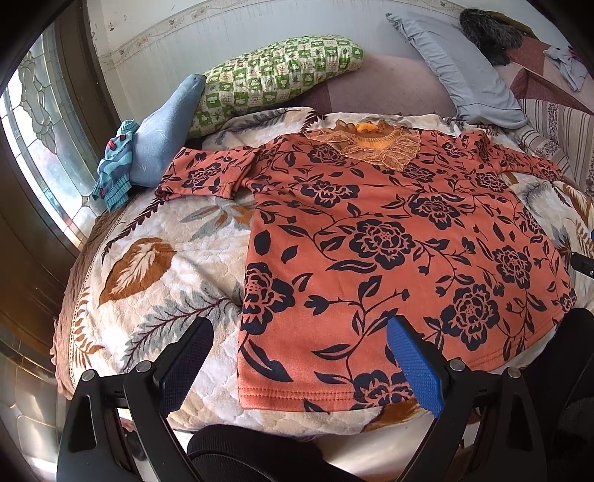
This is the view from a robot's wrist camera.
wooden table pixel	No wooden table in view.
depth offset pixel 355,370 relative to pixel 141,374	121 millimetres.
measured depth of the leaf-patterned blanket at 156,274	291 millimetres.
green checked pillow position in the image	275,74
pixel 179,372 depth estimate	71 millimetres.
